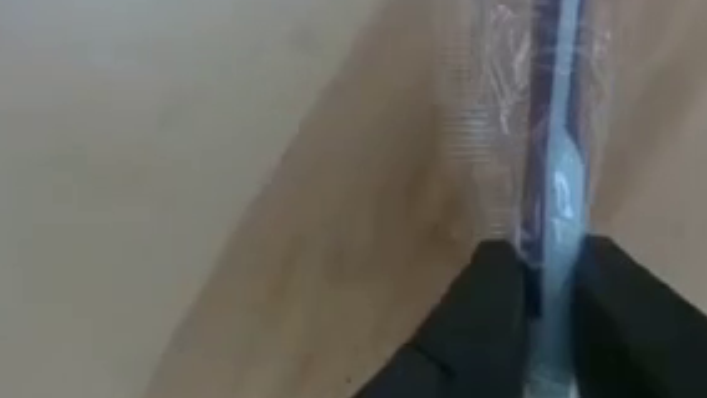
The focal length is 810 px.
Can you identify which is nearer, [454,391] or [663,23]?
[454,391]

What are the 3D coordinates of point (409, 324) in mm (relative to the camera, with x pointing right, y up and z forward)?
(8, -18, 117)

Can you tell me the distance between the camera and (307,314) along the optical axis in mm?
117

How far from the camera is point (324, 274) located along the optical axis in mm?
116

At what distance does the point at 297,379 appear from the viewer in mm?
118

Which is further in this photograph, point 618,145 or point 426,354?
point 618,145

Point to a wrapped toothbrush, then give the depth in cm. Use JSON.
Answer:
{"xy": [551, 41], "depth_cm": 10.7}

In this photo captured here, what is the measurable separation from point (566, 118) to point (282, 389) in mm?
55

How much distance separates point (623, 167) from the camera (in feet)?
0.373

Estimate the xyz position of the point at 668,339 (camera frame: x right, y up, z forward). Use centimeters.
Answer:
(2.9, -1.3, 7.3)

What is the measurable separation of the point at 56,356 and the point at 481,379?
70 mm

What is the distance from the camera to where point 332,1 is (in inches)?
4.29

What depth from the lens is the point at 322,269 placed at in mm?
116

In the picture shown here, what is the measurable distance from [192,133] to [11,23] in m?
0.026

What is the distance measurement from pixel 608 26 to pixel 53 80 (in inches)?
2.96

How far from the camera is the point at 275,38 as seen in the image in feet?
0.360

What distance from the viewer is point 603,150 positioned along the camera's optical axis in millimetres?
113
